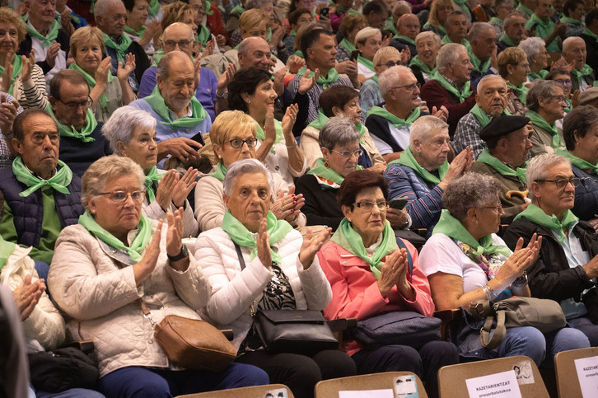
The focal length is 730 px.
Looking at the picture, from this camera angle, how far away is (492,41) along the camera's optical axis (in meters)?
7.50

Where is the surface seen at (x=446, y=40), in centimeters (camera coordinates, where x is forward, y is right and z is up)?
(808, 162, 174)

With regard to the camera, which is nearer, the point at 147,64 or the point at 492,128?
the point at 492,128

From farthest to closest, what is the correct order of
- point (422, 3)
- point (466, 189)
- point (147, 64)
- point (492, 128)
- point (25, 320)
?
1. point (422, 3)
2. point (147, 64)
3. point (492, 128)
4. point (466, 189)
5. point (25, 320)

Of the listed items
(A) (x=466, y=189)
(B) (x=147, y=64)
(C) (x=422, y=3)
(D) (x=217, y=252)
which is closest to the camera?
(D) (x=217, y=252)

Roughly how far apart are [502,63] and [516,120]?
7.28ft

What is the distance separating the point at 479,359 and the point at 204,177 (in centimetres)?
165

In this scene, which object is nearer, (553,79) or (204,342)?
(204,342)

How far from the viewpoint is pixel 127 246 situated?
2852 millimetres

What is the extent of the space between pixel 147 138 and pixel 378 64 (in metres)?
3.11

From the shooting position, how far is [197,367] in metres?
2.61

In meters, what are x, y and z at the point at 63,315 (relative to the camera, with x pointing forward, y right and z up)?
(2.68, -0.86, -0.43)

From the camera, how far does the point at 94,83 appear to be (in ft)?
16.2

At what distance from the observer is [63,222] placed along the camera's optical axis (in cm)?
326

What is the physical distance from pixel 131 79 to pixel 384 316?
10.8 feet

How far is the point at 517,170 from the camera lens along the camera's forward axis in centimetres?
480

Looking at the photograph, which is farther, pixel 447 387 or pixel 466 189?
pixel 466 189

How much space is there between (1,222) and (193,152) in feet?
3.82

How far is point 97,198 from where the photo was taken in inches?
111

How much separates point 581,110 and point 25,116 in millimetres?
3611

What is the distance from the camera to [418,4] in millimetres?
9758

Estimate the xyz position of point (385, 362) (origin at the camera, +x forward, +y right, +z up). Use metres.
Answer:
(3.00, 0.35, -0.67)

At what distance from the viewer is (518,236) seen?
3883 mm
